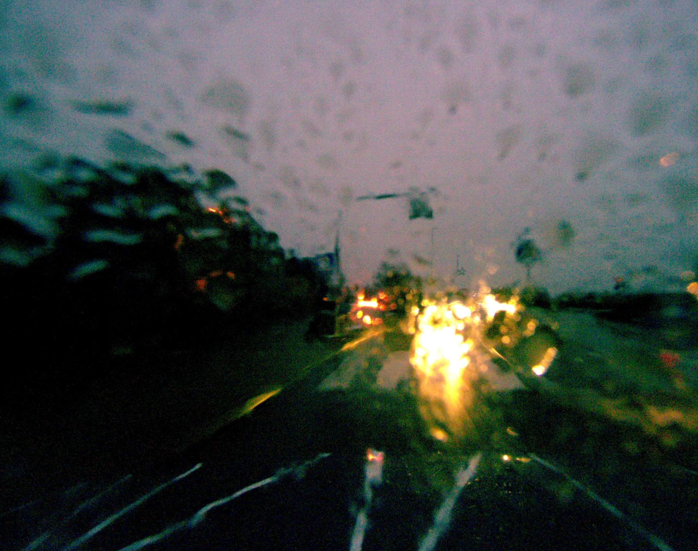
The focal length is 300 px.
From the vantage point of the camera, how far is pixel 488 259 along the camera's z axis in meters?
9.69

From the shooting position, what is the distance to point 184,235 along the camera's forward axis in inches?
941

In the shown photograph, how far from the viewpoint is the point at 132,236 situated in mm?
21143

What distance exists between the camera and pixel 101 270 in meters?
20.8

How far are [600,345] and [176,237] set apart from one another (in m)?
24.6

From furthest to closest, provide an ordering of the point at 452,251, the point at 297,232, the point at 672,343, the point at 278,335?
the point at 452,251, the point at 278,335, the point at 297,232, the point at 672,343

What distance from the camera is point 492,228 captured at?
31.3 ft

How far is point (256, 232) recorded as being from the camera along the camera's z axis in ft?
82.7

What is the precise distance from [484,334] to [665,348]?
28.7ft

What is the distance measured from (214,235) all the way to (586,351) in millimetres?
23983

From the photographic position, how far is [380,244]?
12798 millimetres

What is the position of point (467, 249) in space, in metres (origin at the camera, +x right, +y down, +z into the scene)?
(4.08, -0.90, 10.03)

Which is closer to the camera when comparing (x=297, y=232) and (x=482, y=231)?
(x=482, y=231)

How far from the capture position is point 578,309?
37.6m

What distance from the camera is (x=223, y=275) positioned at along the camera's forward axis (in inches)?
943

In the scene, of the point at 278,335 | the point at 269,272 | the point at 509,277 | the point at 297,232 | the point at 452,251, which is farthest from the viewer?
the point at 452,251

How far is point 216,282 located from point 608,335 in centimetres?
2419

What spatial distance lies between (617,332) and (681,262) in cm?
4107

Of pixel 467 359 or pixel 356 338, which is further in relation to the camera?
pixel 356 338

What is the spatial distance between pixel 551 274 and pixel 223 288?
73.1 ft

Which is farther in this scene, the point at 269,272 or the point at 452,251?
the point at 452,251

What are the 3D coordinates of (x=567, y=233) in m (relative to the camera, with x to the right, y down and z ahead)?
(6.74, -1.29, 8.73)

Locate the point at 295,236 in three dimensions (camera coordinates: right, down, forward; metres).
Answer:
(-1.98, -1.47, 12.05)
